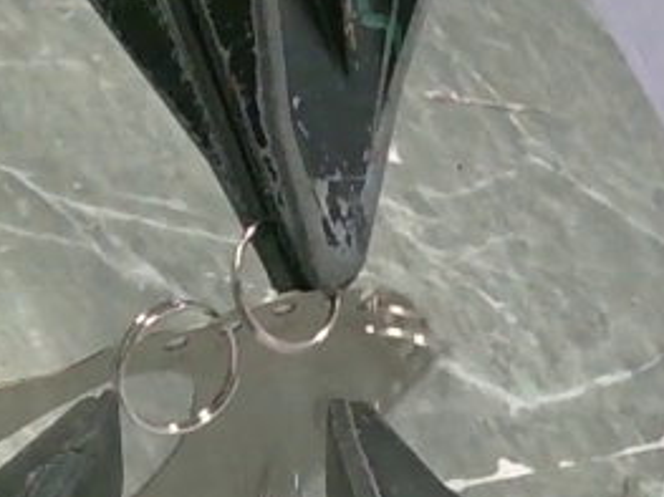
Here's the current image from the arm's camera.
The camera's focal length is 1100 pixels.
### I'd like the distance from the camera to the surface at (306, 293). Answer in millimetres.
187 millimetres

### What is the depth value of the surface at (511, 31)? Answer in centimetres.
73.0 centimetres

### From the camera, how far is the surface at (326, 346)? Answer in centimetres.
19.1 centimetres

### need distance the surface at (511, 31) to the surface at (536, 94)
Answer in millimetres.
55 millimetres

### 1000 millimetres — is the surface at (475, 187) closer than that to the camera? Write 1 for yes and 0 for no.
1

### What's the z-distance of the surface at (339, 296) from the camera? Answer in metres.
0.189 metres

